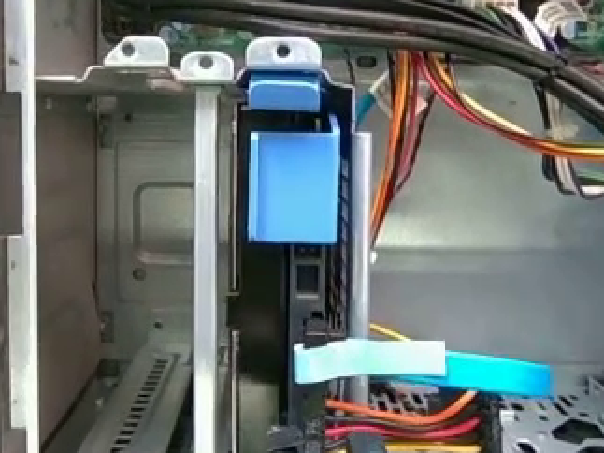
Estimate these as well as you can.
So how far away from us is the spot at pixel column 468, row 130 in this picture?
32.9 cm.
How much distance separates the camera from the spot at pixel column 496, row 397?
18.9 cm.
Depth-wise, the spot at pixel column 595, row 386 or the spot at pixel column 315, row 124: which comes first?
The spot at pixel column 315, row 124.
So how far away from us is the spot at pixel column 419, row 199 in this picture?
33.2 cm.
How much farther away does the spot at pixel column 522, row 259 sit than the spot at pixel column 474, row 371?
15.5 cm.
